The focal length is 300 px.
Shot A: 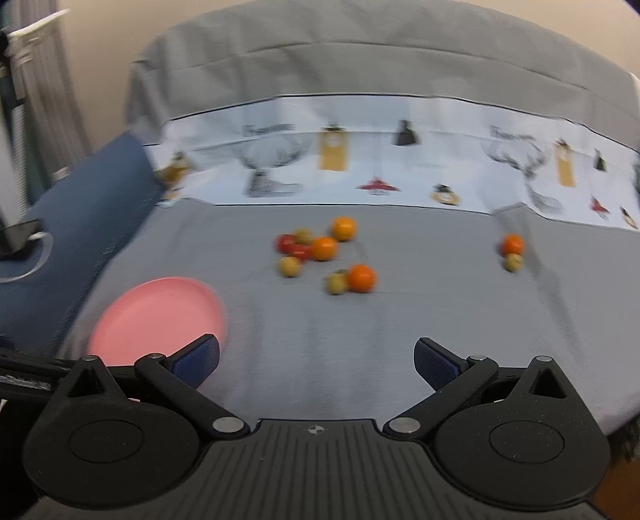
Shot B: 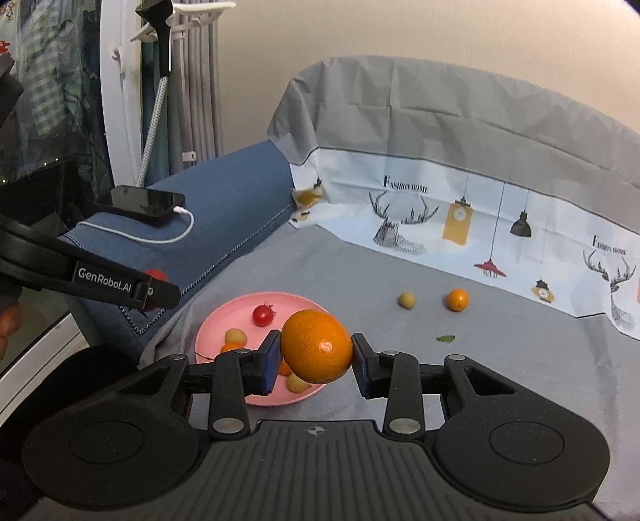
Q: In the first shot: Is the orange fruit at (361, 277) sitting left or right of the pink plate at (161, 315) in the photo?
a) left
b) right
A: b
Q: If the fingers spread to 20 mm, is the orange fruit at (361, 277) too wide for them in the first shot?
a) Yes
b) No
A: a
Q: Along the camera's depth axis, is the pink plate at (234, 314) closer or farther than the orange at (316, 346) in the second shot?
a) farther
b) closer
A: a
